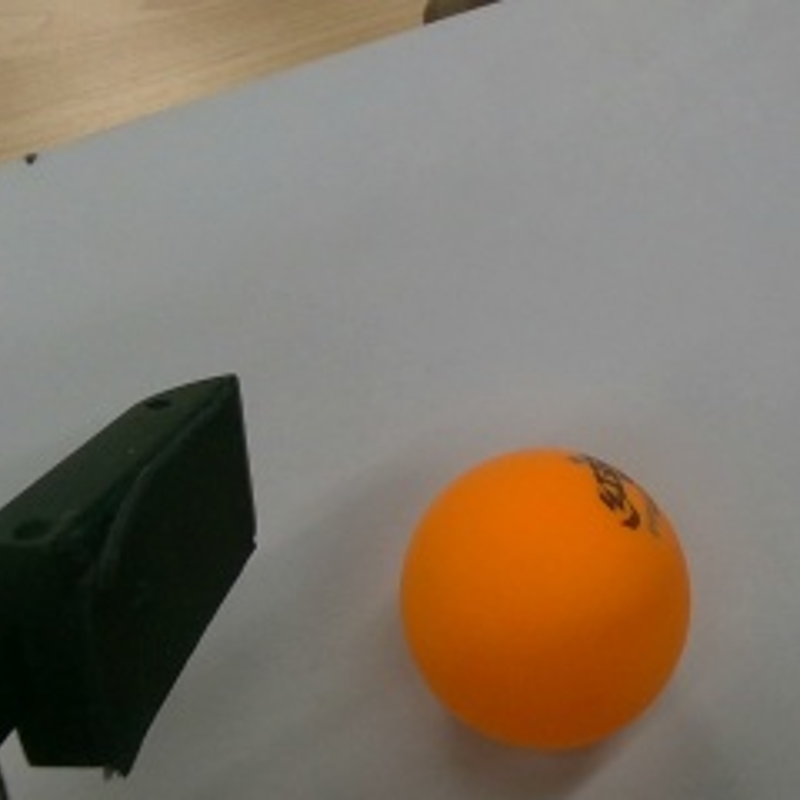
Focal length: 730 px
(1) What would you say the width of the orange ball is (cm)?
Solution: 3.9 cm
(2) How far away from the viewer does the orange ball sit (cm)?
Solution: 8.9 cm
